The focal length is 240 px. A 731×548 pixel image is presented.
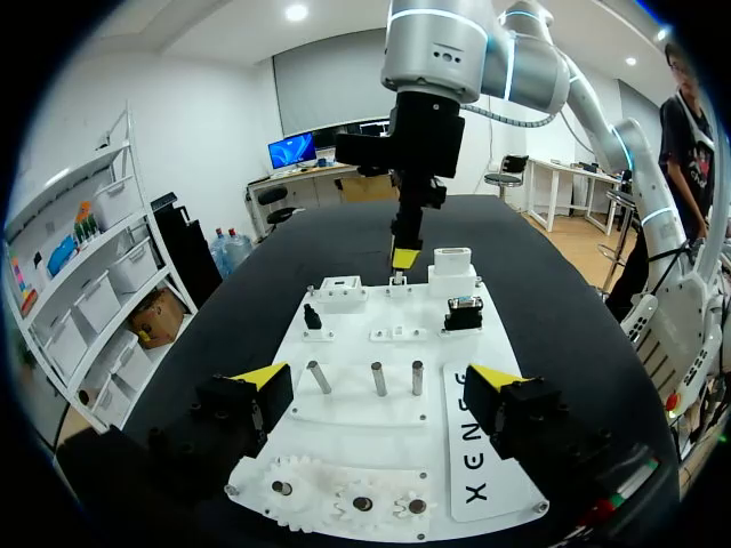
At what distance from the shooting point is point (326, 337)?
0.860 feet

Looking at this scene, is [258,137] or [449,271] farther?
[258,137]

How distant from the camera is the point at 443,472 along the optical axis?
0.13 meters

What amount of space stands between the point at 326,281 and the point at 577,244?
2.50 metres

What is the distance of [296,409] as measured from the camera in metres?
0.18

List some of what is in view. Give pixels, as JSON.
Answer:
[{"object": "white gears", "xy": [355, 500]}]

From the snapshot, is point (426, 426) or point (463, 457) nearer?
point (463, 457)

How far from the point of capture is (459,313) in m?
0.23

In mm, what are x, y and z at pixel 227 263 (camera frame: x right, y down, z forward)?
(-1218, -131, 1701)

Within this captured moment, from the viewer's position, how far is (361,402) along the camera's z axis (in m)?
0.18

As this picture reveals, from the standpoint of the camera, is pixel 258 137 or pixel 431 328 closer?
pixel 431 328

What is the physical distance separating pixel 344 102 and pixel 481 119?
1717 mm

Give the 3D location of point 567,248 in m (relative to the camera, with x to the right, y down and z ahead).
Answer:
(1.765, -0.286, 1.708)

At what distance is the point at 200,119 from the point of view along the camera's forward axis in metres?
1.44

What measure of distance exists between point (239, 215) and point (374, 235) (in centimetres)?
234.2

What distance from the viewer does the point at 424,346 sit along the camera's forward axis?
0.24 metres

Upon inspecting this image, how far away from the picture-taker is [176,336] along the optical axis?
1.11m

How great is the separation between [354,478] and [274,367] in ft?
0.35
